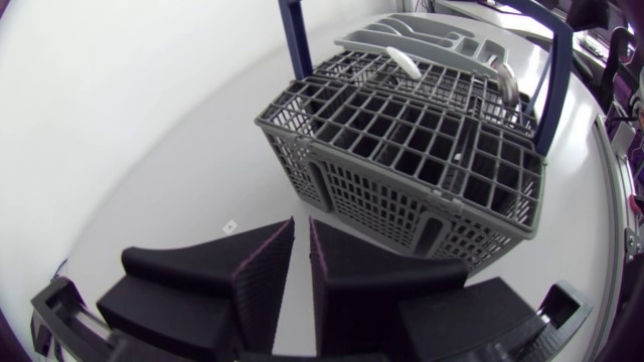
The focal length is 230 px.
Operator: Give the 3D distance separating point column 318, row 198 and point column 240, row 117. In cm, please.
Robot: 28.3
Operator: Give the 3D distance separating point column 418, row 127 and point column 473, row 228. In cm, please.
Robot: 7.3
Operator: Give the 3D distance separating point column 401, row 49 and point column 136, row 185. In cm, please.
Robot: 64.9
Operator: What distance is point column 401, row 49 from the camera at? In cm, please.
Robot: 42.4
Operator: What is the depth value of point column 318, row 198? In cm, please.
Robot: 22.8
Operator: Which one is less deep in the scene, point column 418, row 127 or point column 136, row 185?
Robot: point column 418, row 127
